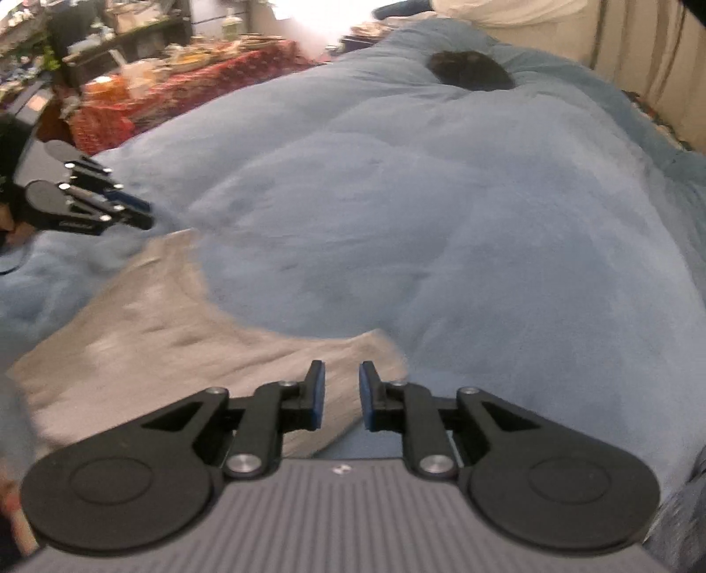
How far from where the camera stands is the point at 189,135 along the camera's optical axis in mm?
461

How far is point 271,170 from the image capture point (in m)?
0.407

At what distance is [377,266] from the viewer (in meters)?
0.292

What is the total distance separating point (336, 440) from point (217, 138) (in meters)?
0.474

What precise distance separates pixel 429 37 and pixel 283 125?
3.391 feet

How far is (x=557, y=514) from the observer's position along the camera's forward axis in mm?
36

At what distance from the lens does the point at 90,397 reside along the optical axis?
19.6 centimetres

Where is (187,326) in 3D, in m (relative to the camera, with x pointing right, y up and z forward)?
(-0.138, -0.031, 0.256)

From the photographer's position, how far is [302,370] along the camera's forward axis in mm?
217

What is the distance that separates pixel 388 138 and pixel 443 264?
0.897 ft

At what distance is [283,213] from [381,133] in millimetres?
240

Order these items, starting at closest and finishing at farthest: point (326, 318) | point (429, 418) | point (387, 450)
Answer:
point (429, 418)
point (387, 450)
point (326, 318)

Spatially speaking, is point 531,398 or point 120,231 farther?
point 120,231

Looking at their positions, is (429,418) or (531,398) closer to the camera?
(429,418)

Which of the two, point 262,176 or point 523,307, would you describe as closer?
point 523,307

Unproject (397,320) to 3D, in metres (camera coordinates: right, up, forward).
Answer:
(0.039, -0.023, 0.255)

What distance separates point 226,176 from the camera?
0.404 meters

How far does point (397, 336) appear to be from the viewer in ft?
0.805

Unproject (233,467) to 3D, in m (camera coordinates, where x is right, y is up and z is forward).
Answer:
(-0.022, -0.034, 0.054)

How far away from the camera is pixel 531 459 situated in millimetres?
52

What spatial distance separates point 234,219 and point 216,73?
1.135 m

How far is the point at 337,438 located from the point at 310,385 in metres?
0.106

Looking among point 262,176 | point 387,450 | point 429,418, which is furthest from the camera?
point 262,176
